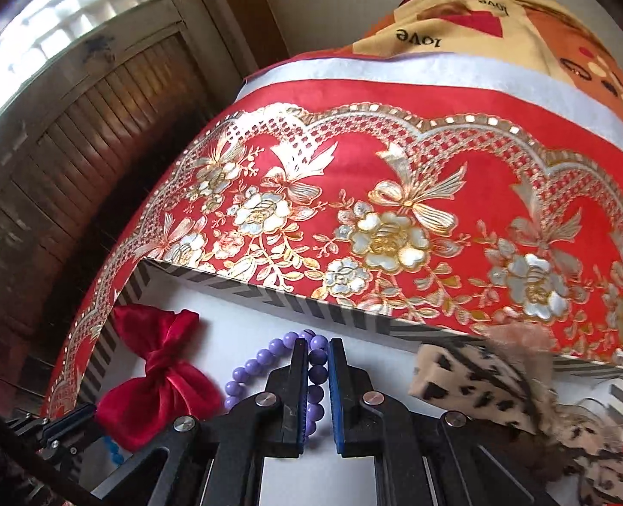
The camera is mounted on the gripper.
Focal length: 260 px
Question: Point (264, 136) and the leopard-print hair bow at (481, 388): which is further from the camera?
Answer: Point (264, 136)

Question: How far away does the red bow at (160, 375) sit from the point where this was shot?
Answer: About 0.131 meters

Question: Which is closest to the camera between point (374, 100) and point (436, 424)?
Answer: Point (436, 424)

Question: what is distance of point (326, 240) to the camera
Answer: About 0.183 meters

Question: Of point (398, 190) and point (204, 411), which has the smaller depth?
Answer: Point (204, 411)

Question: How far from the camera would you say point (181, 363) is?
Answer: About 0.141 meters

